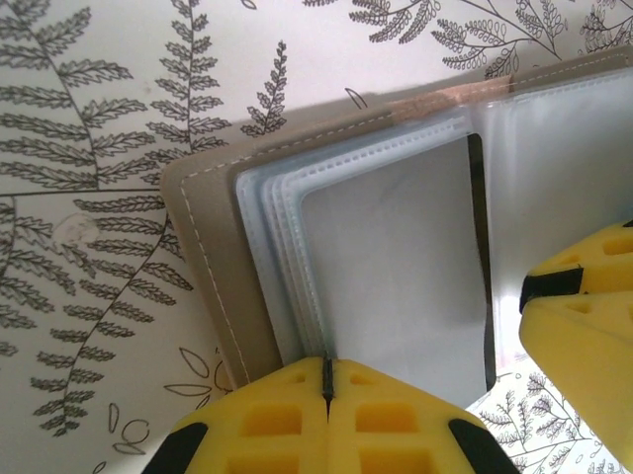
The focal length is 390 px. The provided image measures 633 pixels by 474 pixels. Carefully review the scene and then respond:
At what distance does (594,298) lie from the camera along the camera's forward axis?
95mm

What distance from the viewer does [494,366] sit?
0.448 feet

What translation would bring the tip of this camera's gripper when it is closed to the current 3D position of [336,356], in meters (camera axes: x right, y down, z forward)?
(0.002, -0.004, 0.004)

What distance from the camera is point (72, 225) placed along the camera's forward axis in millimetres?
72

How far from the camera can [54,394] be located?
0.250ft

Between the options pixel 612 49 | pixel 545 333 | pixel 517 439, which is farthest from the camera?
pixel 517 439

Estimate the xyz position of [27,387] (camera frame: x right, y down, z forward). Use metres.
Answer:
(-0.057, 0.029, 0.074)

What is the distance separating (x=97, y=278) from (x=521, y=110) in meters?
0.126

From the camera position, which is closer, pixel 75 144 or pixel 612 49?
pixel 75 144

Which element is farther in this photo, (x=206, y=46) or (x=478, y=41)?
(x=478, y=41)

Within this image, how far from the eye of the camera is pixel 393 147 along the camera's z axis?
94 millimetres

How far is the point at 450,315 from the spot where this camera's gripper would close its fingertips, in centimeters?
4.6

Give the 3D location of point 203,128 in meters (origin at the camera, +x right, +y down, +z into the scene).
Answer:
(-0.024, -0.023, 0.080)

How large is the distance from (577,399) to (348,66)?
100mm

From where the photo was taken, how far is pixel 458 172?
10.9 cm

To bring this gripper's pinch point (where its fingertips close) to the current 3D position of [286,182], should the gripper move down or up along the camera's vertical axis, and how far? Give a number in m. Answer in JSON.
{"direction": "up", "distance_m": 0.046}

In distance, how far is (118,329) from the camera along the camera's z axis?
0.080 m

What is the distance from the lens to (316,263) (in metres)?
0.092

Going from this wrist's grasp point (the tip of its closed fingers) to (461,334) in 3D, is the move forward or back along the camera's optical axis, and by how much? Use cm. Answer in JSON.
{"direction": "forward", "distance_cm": 2.8}

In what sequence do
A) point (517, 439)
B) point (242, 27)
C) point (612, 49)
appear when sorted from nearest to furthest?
point (242, 27) < point (612, 49) < point (517, 439)

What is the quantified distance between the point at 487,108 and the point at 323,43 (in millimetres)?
53

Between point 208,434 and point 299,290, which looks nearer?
point 208,434

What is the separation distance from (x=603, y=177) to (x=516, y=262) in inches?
2.04

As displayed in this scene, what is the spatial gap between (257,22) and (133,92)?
0.099 feet

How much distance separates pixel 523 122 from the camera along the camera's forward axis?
0.399 feet

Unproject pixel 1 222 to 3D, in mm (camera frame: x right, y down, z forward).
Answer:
(-56, -3, 67)

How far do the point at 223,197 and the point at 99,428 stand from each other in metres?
0.056
